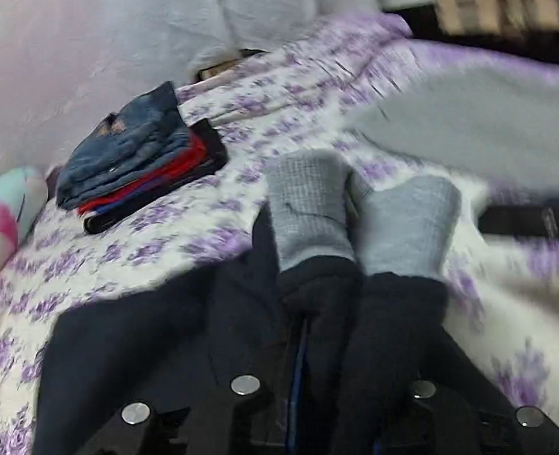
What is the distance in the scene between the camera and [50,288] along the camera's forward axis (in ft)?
1.229

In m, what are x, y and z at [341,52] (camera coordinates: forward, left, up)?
(0.738, -0.132, 0.403)

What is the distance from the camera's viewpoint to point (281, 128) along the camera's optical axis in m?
0.584

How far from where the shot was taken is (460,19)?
0.559 meters

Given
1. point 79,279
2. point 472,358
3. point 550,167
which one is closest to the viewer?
point 472,358

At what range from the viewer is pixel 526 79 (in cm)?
33.4

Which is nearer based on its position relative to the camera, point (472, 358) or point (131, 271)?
point (472, 358)

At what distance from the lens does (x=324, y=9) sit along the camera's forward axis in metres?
0.826

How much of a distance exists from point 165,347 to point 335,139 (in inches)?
14.62

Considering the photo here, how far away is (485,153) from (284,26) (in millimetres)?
703

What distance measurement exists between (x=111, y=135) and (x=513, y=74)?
58.4cm

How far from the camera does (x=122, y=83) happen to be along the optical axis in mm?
735

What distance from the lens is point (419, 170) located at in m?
0.305

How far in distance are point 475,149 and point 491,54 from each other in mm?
435

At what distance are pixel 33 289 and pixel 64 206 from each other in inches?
5.03

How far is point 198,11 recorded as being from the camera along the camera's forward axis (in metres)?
0.705

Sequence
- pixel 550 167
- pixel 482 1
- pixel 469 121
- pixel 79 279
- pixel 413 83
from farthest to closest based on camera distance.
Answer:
pixel 482 1
pixel 413 83
pixel 79 279
pixel 469 121
pixel 550 167

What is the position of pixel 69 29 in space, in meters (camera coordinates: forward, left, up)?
(0.643, 0.524, 0.467)

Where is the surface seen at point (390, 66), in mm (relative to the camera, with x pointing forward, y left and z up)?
(675, -227, 348)

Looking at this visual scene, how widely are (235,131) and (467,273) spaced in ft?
1.714

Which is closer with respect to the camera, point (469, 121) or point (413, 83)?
point (469, 121)

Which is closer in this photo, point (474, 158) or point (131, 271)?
point (474, 158)

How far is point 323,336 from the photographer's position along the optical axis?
3.58 inches
